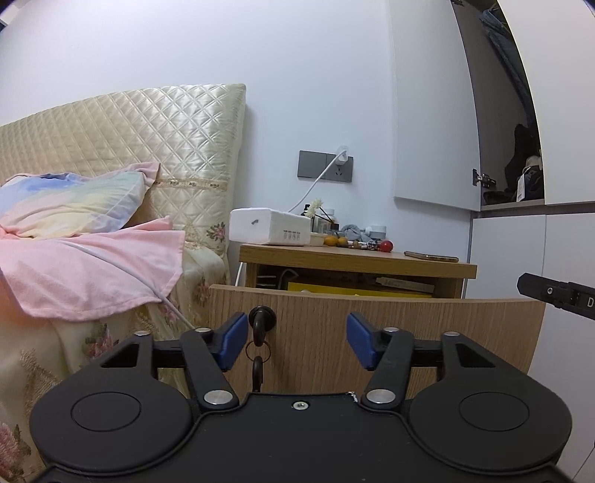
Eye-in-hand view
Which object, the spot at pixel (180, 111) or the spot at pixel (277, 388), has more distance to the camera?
The spot at pixel (180, 111)

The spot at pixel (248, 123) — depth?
81 centimetres

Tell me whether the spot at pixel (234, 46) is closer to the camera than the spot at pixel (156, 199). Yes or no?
No

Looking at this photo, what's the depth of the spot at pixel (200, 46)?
76 centimetres

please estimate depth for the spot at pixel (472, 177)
83 centimetres

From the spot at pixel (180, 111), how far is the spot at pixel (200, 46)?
36 centimetres

